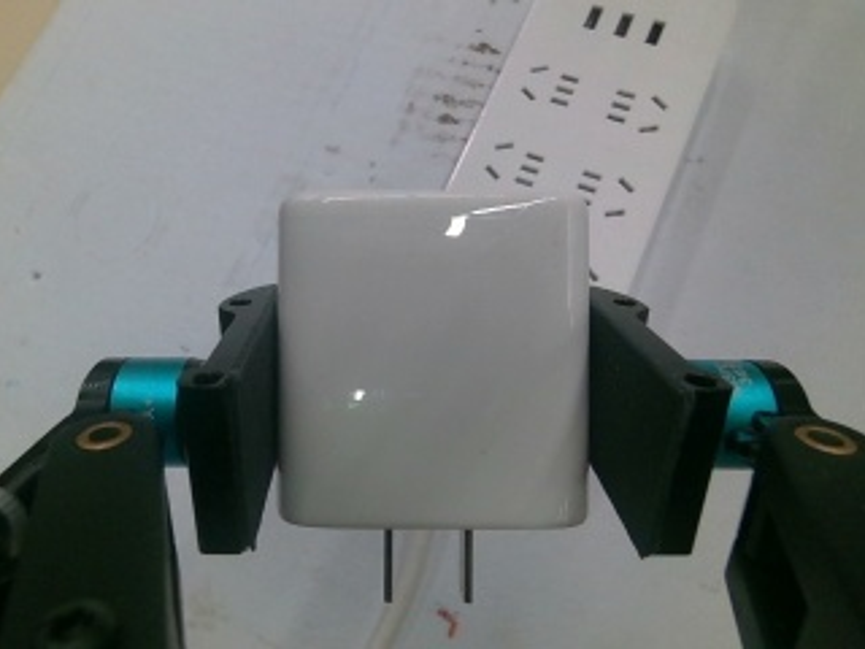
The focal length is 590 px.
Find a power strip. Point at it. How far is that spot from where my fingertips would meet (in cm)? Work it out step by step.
Where the fingertips would meet: pixel (423, 363), depth ≈ 11.4 cm
Power strip: pixel (596, 104), depth ≈ 25.4 cm
Ahead = object depth - fingertip depth = 25.4 - 11.4 = 14.0 cm
Right of the fingertips ≈ 8.7 cm
Down from the fingertips ≈ -10.4 cm
Distance = √(ahead² + right² + down²) = √(14.0² + 8.7² + (-10.4)²) = 19.5 cm
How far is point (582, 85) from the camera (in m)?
0.26
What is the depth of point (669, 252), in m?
0.26
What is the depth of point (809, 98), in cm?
26.9
